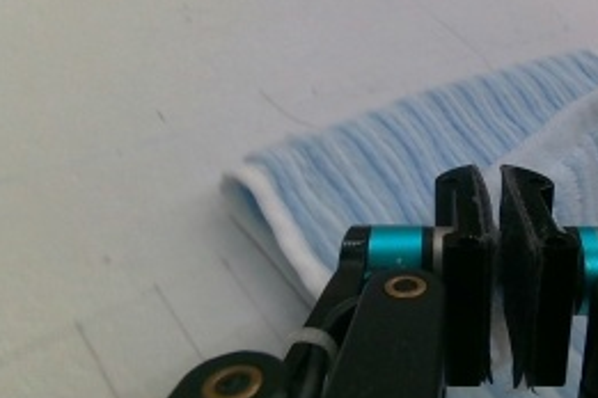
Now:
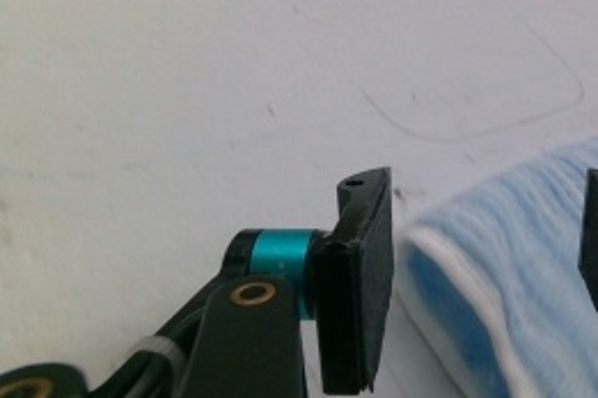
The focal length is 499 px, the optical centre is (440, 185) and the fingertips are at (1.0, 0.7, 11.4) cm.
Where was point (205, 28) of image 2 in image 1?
[90, 44]
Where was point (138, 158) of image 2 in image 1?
[15, 173]
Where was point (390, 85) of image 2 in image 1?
[290, 83]
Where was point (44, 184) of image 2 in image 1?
out of view
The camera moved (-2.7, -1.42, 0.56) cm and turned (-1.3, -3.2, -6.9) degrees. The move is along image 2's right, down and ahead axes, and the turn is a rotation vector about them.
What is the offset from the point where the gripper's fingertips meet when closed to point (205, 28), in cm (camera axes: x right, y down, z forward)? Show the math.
In image 1: (90, 44)
Lens distortion: small
Corrected for the turn = (90, 44) rotated by (1.3, 3.2, 6.9) degrees = (147, -1)
Disparity in x = 147 - 205 = -58 px
Pixels from centre = 147 - 440 = -293 px
Depth = (focal length · move right - pixels from centre · move ahead) / disparity = (499 · (-2.7) - (-293) · 0.56) / (-58) = (-1347.3 - (-164.08)) / (-58) = -1183.22 / (-58) = 20.4 cm
Right of the camera = (x - centre x) · depth / focal length = (205 - 440) · 20.4 / 499 = -9.6 cm
Down from the camera = (y - centre y) · depth / focal length = (28 - 185) · 20.4 / 499 = -6.4 cm
From the fingertips = (right, down, depth) - fingertips = (-9.6, -6.4, 20.4) - (1.0, 0.7, 11.4) = (-10.6, -7.1, 9.0) cm
Between the fingers? no
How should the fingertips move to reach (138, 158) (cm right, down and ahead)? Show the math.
In image 1: (15, 173)
Lens distortion: small
Corrected for the turn = (15, 173) rotated by (1.3, 3.2, 6.9) degrees = (65, 115)
Disparity in x = 65 - 138 = -73 px
Pixels from centre = 65 - 440 = -375 px
Depth = (focal length · move right - pixels from centre · move ahead) / disparity = (499 · (-2.7) - (-375) · 0.56) / (-73) = (-1347.3 - (-210)) / (-73) = -1137.3 / (-73) = 15.6 cm
Right of the camera = (x - centre x) · depth / focal length = (138 - 440) · 15.6 / 499 = -9.4 cm
Down from the camera = (y - centre y) · depth / focal length = (158 - 185) · 15.6 / 499 = -0.8 cm
From the fingertips = (right, down, depth) - fingertips = (-9.4, -0.8, 15.6) - (1.0, 0.7, 11.4) = (-10.4, -1.5, 4.2) cm
Between the fingers? no
